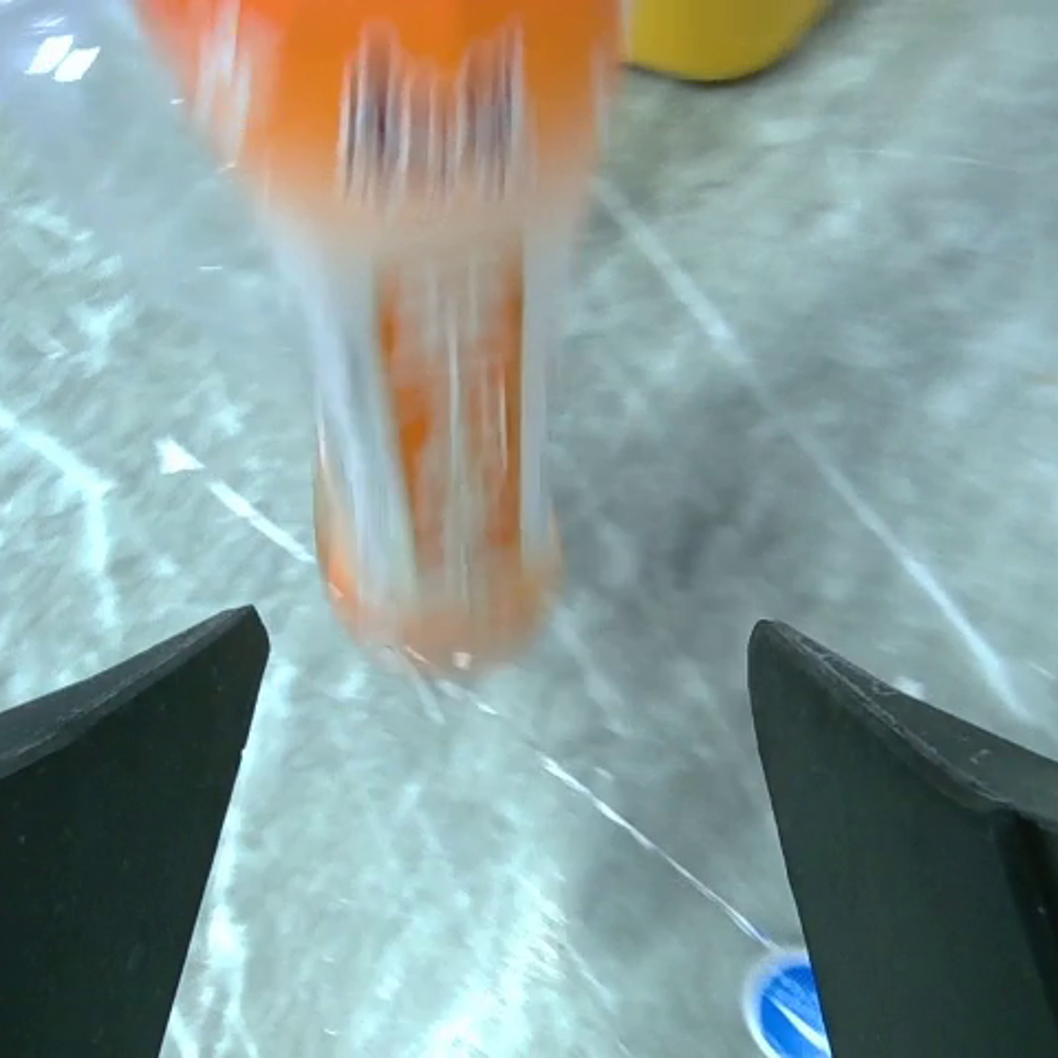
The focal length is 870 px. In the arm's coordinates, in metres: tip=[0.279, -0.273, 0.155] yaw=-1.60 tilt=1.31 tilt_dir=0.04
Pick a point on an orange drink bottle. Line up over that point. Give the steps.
Orange drink bottle: at (411, 142)
Where the gripper would land: (624, 766)
Offset right in the image: about 0.004 m
Offset up in the image: about 0.049 m
Image right, in the arm's axes = (cos(yaw), sin(yaw)) = (cos(-1.60), sin(-1.60)) = (-0.029, -1.000)
Image up, in the arm's axes = (-sin(yaw), cos(yaw)) = (1.000, -0.029)
Move = offset right * image right + offset up * image up = 0.004 * (-0.029, -1.000) + 0.049 * (1.000, -0.029) = (0.049, -0.005) m
Target = tip + move = (0.279, -0.273) + (0.049, -0.005) = (0.328, -0.278) m
Length of the move = sqrt(0.049^2 + (-0.005)^2) = 0.049 m
Lined up before the move (within 0.02 m)? 0.049 >= 0.02, so no
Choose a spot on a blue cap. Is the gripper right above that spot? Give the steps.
Blue cap: at (783, 1012)
Where the gripper would land: (624, 766)
Offset right in the image: about 0.042 m
Offset up in the image: about -0.068 m
Image right, in the arm's axes = (cos(yaw), sin(yaw)) = (cos(-1.60), sin(-1.60)) = (-0.029, -1.000)
Image up, in the arm's axes = (-sin(yaw), cos(yaw)) = (1.000, -0.029)
Move = offset right * image right + offset up * image up = 0.042 * (-0.029, -1.000) + (-0.068) * (1.000, -0.029) = (-0.069, -0.040) m
Target = tip + move = (0.279, -0.273) + (-0.069, -0.040) = (0.210, -0.313) m
Length of the move = sqrt((-0.069)^2 + (-0.040)^2) = 0.080 m
Lined up (within 0.02 m)? 0.080 >= 0.02, so no
